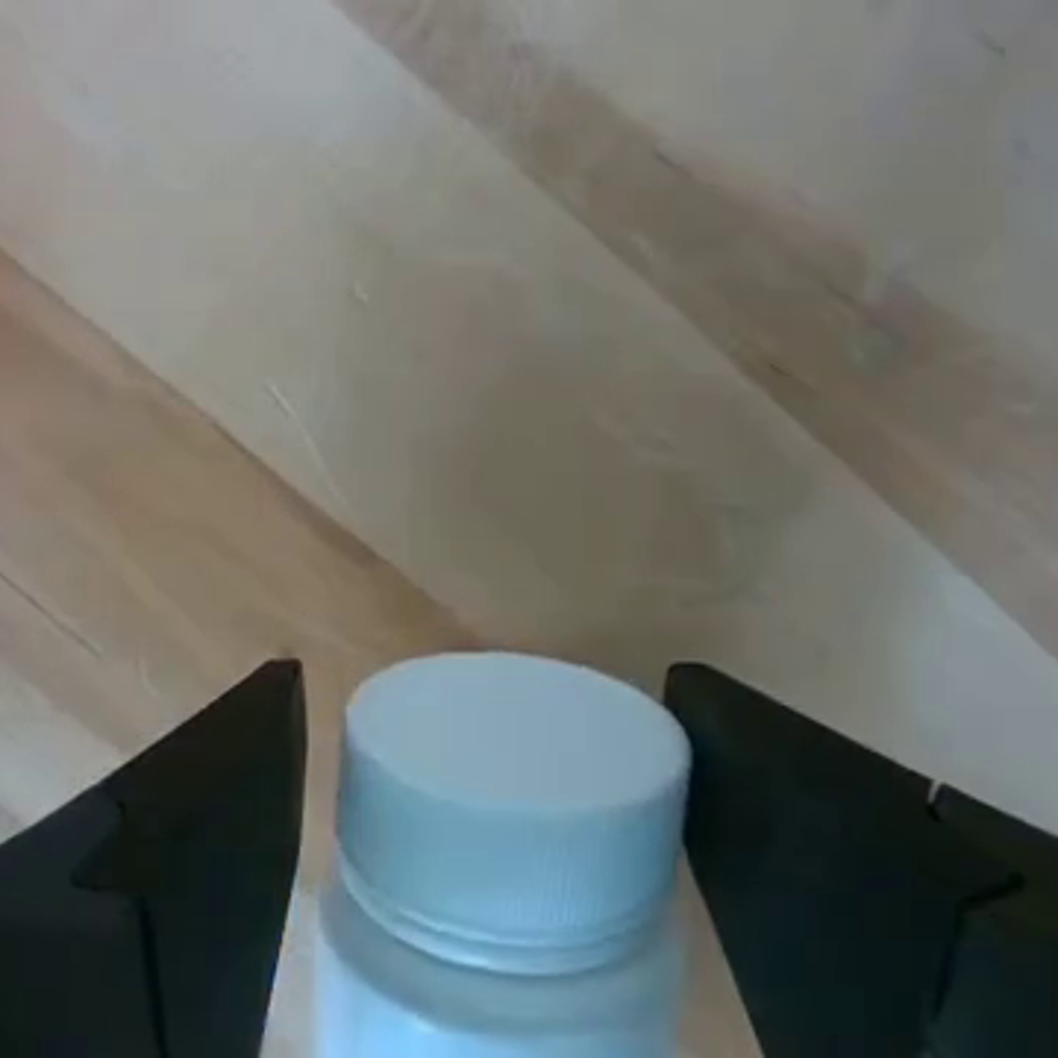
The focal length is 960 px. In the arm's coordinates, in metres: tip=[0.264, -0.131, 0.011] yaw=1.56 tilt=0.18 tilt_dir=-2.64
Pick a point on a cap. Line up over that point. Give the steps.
Cap: pixel (515, 747)
Going straight down, the gripper lands at: (490, 704)
Gap right in the picture ≈ 0.002 m
Gap up in the picture ≈ 0.003 m
Picture right, in the arm's axes = (cos(yaw), sin(yaw)) = (cos(1.56), sin(1.56)) = (0.011, 1.000)
Picture up, in the arm's axes = (-sin(yaw), cos(yaw)) = (-1.000, 0.011)
Move = gap right * picture right + gap up * picture up = 0.002 * (0.011, 1.000) + 0.003 * (-1.000, 0.011) = (-0.003, 0.002) m
Goal = tip + move = (0.264, -0.131) + (-0.003, 0.002) = (0.261, -0.129) m
Distance to move = sqrt((-0.003)^2 + 0.002^2) = 0.004 m
Lined up before the move (within 0.02 m)? 0.004 < 0.02, so yes
